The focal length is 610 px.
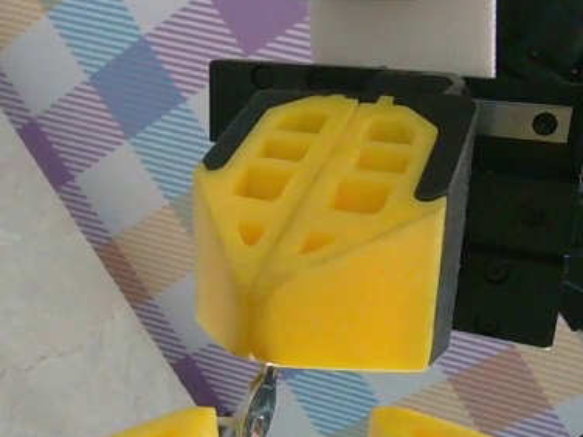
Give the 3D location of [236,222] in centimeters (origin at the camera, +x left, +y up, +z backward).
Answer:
(1.0, -0.1, -10.7)

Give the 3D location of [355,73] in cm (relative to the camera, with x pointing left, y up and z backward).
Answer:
(-1.6, 3.7, -15.5)

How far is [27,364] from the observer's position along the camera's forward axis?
1.685 feet

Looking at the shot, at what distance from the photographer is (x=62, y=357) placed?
1.821 feet

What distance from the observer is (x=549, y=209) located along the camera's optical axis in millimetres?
152

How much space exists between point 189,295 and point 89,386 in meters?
0.212

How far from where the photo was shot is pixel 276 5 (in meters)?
0.668

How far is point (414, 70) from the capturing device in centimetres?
16.3

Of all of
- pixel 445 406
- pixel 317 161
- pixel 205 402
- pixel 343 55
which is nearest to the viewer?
pixel 317 161

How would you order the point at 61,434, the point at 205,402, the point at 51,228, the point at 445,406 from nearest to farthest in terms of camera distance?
the point at 61,434
the point at 51,228
the point at 445,406
the point at 205,402

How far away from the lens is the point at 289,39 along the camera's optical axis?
26.54 inches

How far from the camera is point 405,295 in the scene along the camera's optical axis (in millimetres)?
105

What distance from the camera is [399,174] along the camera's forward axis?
0.114 metres

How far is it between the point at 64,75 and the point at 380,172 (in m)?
0.694

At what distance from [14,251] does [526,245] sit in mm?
524

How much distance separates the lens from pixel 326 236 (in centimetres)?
10.2

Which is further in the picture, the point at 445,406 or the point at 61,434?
the point at 445,406

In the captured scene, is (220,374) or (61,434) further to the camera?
(220,374)

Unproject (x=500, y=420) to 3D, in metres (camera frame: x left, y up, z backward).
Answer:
(-0.248, -0.241, -0.726)

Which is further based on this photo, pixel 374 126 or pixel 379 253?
pixel 374 126

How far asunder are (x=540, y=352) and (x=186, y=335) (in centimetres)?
42.5

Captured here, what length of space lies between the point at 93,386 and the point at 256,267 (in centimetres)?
52.8

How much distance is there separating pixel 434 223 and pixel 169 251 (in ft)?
2.206
